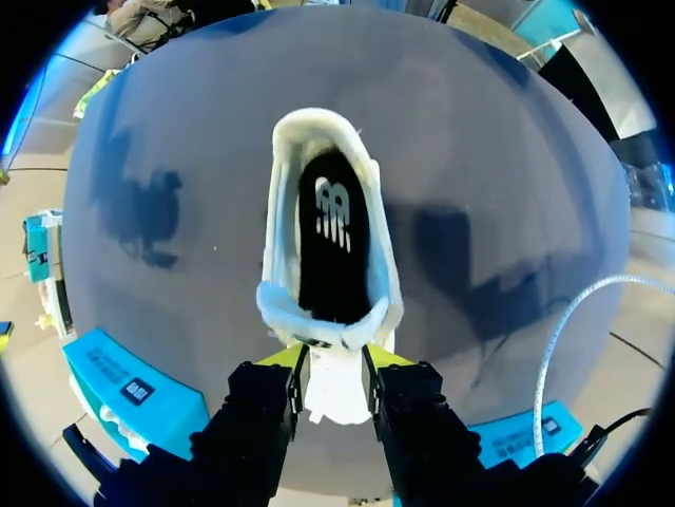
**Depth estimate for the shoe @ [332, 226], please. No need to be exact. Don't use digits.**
Eighteen centimetres.

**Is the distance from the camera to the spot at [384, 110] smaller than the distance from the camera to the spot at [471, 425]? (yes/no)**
Yes.

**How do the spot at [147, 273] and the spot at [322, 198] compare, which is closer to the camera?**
The spot at [322, 198].

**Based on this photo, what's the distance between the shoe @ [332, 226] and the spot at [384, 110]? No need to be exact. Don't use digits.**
Fifteen centimetres.

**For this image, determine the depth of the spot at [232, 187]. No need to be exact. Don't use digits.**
Twenty-two centimetres.

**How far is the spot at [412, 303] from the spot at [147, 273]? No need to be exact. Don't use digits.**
Thirty-seven centimetres.

